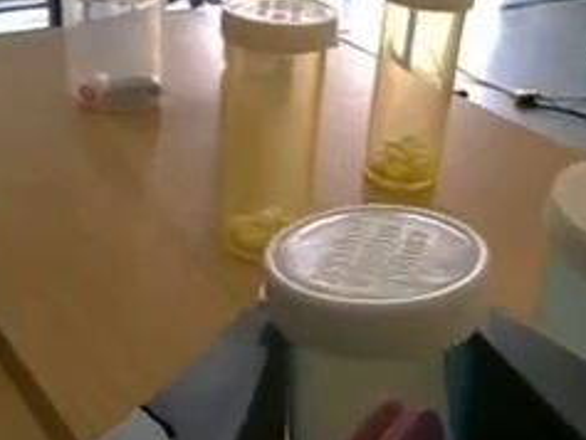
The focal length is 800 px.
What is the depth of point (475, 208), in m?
0.23
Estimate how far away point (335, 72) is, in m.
0.32
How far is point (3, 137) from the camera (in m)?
0.25
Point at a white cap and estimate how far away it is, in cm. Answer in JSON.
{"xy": [374, 268], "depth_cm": 9.3}
